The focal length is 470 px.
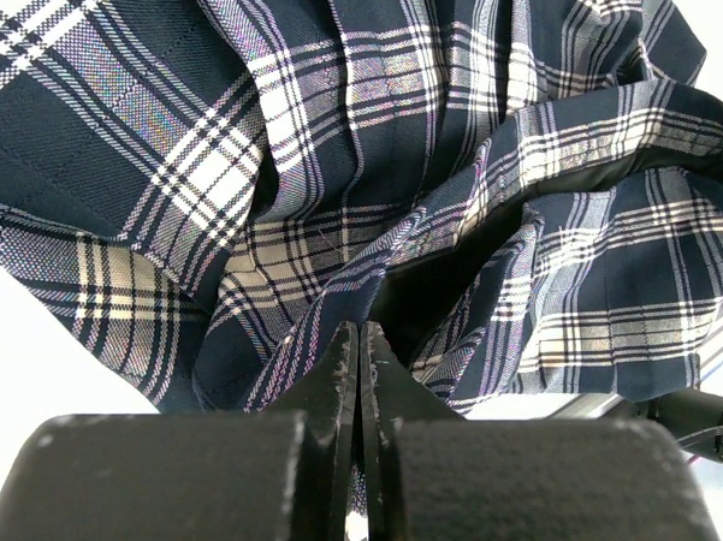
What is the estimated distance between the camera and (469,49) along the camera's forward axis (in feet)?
0.69

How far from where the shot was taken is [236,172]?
0.16 m

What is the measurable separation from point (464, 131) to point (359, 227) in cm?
6.7

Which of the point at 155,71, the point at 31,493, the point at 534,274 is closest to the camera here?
the point at 31,493

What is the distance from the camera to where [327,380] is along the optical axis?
9.8cm

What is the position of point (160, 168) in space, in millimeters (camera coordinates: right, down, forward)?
(-60, -30, 144)

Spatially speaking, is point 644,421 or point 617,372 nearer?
point 644,421

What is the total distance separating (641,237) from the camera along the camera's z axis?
0.27 meters

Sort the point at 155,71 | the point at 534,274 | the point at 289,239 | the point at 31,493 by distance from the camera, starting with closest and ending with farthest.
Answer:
the point at 31,493
the point at 155,71
the point at 289,239
the point at 534,274

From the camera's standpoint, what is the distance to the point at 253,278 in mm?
184

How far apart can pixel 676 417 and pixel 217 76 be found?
0.49 m

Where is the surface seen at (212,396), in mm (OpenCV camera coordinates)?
(-53, 44, 170)

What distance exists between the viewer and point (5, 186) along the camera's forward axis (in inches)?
4.62

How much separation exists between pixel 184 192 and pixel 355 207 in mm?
77

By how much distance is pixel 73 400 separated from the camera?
0.17m

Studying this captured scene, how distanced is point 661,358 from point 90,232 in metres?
0.29

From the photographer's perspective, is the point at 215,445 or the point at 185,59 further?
the point at 185,59

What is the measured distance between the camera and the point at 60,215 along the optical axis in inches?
5.02

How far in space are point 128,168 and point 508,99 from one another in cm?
18.0

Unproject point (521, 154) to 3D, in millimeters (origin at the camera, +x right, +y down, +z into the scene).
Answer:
(76, -55, 228)

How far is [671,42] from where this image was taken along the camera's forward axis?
34.6 cm

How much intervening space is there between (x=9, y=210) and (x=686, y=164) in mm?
311

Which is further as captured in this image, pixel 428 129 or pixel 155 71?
pixel 428 129
